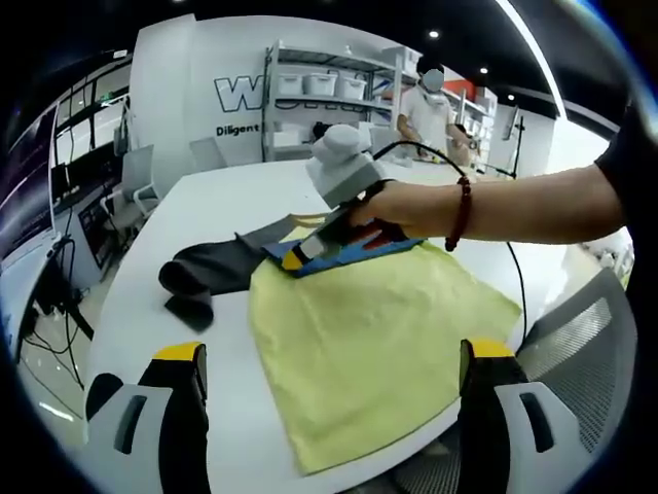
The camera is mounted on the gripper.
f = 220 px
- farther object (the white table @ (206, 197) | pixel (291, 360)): The white table @ (206, 197)
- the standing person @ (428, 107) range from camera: 51.3 inches
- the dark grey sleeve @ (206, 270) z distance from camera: 11.8 inches
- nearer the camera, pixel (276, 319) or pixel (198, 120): Pixel (276, 319)
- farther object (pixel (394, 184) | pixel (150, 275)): Pixel (150, 275)
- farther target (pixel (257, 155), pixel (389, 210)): Pixel (257, 155)
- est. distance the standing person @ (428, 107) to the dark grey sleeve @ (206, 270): 68.7 inches
